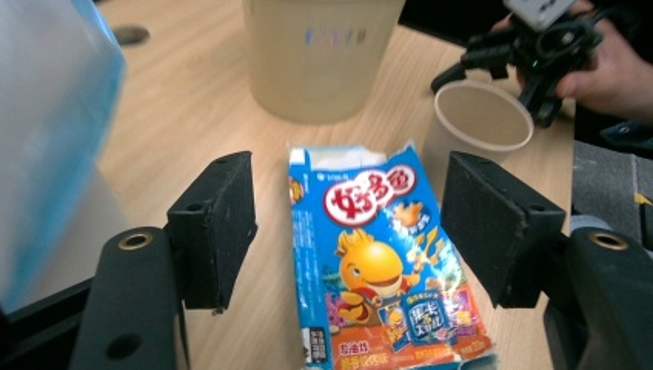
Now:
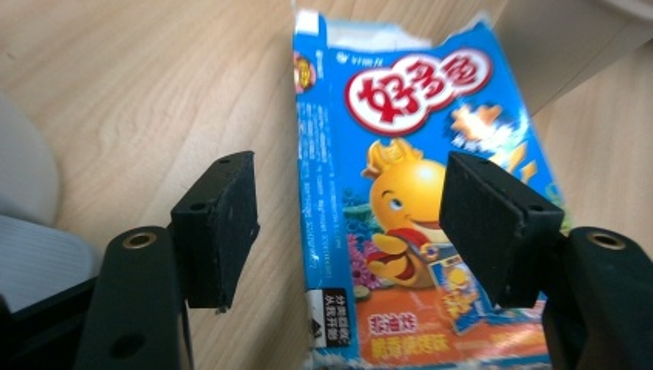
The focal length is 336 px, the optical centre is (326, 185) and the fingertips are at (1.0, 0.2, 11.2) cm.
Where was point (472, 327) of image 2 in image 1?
[403, 348]
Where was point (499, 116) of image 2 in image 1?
[422, 209]
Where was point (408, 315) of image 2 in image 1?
[364, 342]
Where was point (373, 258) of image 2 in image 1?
[341, 307]
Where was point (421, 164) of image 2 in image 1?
[373, 244]
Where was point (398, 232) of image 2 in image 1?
[357, 289]
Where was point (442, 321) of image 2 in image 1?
[385, 345]
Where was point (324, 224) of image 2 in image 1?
[310, 287]
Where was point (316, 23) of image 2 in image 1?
[303, 156]
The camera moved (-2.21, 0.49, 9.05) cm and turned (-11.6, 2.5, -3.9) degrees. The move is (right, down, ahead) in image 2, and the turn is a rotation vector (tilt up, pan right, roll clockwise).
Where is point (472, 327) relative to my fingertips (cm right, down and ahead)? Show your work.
Same point in image 1: (403, 348)
Lens distortion: small
Without the rotation = (403, 348) rotated by (11.6, -2.5, 3.9) degrees = (375, 273)
Shift in x = 375 - 472 = -97 px
Pixels from centre = 375 - 326 = 49 px
Depth = (focal length * move right - pixels from centre * move ahead) / shift = (336 * (-2.21) - 49 * 9.05) / (-97) = (-742.56 - 443.45) / (-97) = -1186.01 / (-97) = 12.2 cm
Right of the camera = (x - centre x) * depth / focal length = (472 - 326) * 12.2 / 336 = 5.3 cm
Down from the camera = (y - centre y) * depth / focal length = (327 - 185) * 12.2 / 336 = 5.2 cm
From the fingertips = (right, down, depth) - fingertips = (5.3, 5.2, 12.2) - (1.0, 0.2, 11.2) = (4.3, 5.0, 1.0) cm
Between the fingers? no
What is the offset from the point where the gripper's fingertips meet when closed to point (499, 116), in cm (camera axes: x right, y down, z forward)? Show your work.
Same point in image 1: (422, 209)
Lens distortion: small
Without the rotation = (422, 209) rotated by (11.6, -2.5, 3.9) degrees = (407, 147)
Shift in x = 407 - 499 = -92 px
Pixels from centre = 407 - 326 = 81 px
Depth = (focal length * move right - pixels from centre * move ahead) / shift = (336 * (-2.21) - 81 * 9.05) / (-92) = (-742.56 - 733.05) / (-92) = -1475.61 / (-92) = 16.0 cm
Right of the camera = (x - centre x) * depth / focal length = (499 - 326) * 16.0 / 336 = 8.2 cm
Down from the camera = (y - centre y) * depth / focal length = (116 - 185) * 16.0 / 336 = -3.3 cm
From the fingertips = (right, down, depth) - fingertips = (8.2, -3.3, 16.0) - (1.0, 0.2, 11.2) = (7.2, -3.5, 4.8) cm
Between the fingers? no
